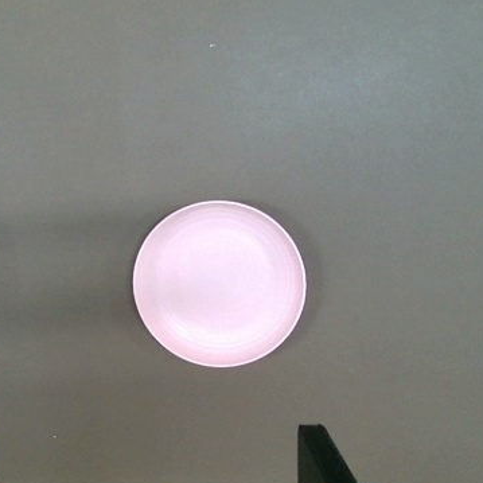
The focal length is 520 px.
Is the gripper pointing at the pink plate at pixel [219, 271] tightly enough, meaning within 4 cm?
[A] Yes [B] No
B

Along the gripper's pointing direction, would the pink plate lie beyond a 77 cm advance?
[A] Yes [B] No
B

